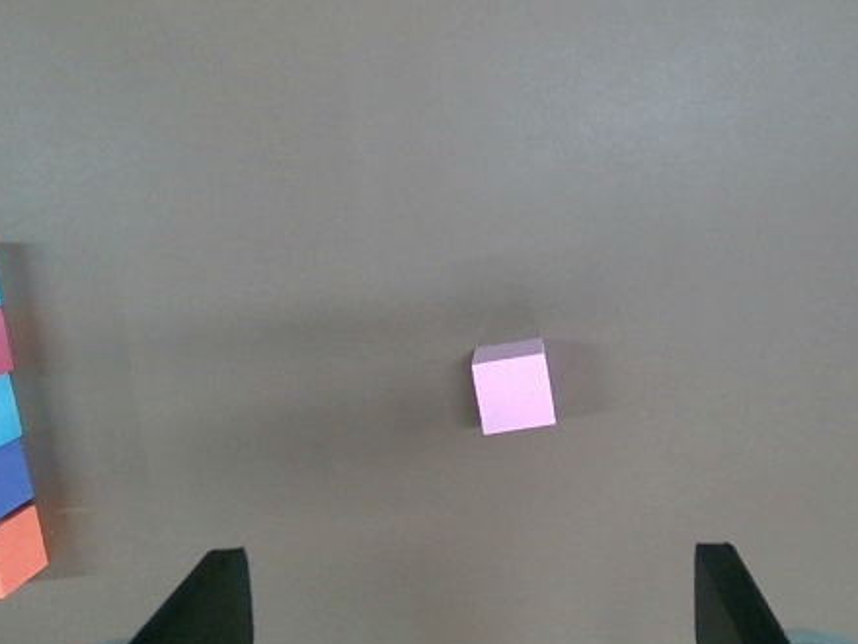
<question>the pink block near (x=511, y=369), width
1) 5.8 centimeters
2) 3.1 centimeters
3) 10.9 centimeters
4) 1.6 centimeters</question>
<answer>1) 5.8 centimeters</answer>
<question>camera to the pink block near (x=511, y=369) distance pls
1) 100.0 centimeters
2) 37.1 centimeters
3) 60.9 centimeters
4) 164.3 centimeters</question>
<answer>3) 60.9 centimeters</answer>
